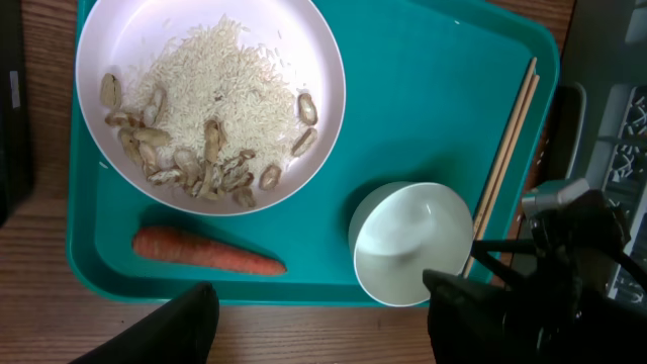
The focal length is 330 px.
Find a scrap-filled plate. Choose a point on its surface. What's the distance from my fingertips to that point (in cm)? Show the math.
Where the fingertips would meet: at (321, 299), depth: about 9.5 cm
Scrap-filled plate: at (233, 56), depth: about 24.5 cm
Forward = object depth - fingertip depth = 24.5 - 9.5 = 15.0 cm
Right of the fingertips: about -6.7 cm
Down from the fingertips: about -12.9 cm
Total distance = sqrt(forward^2 + right^2 + down^2) = sqrt(15.0^2 + (-6.7)^2 + (-12.9)^2) = 20.9 cm
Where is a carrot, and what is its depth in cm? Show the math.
Pixel: (163, 243)
Edges: (134, 239), (277, 261)
Size in pixels = sqrt((277 - 134)^2 + (261 - 239)^2) = 145 px
Physical size: about 11.6 cm
Depth = focal length * physical size / size in pixels = 330 * 11.6 / 145 = 26.4 cm
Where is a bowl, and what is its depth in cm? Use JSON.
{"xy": [411, 225], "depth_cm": 33.5}
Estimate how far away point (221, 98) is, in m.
0.246
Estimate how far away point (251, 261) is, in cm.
28.3
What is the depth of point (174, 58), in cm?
23.4
